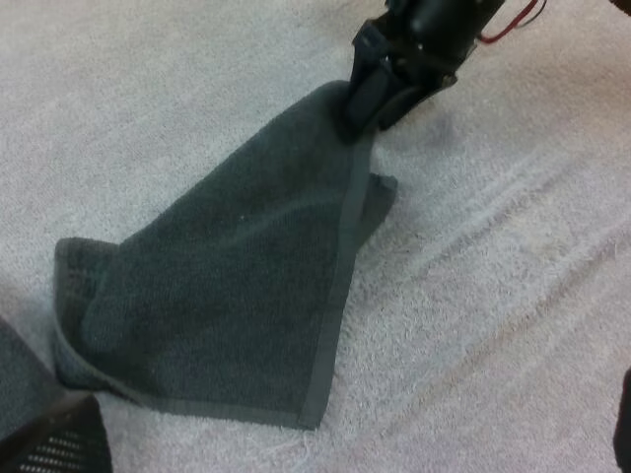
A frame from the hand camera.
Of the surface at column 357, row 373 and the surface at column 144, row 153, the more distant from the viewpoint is the surface at column 144, row 153.
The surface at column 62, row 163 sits 45.3 centimeters from the camera.
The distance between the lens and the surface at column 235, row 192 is 43.4 centimeters.
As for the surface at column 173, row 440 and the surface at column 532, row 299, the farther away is the surface at column 532, row 299.
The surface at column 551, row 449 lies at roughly 39.0 centimeters from the camera.
